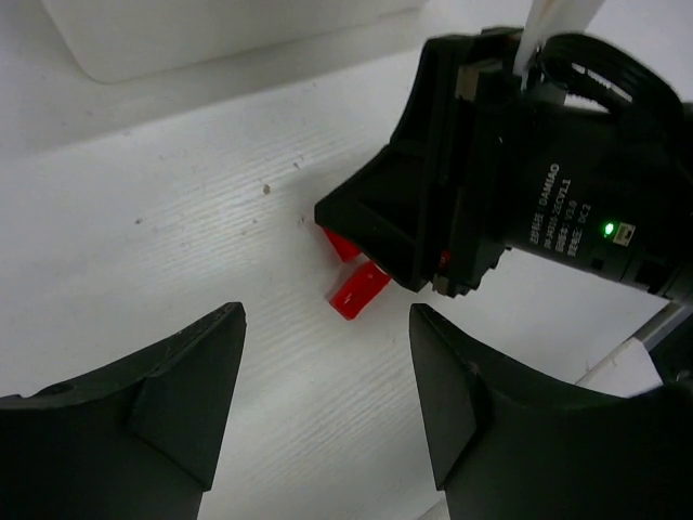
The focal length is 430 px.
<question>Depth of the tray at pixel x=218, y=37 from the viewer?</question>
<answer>0.225 metres</answer>
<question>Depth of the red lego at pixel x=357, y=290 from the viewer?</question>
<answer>0.241 metres</answer>
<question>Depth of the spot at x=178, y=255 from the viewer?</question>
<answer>0.220 metres</answer>
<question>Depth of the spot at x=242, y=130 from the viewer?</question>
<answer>0.246 metres</answer>
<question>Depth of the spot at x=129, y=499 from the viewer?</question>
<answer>0.073 metres</answer>
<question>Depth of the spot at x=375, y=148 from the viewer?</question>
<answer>0.276 metres</answer>
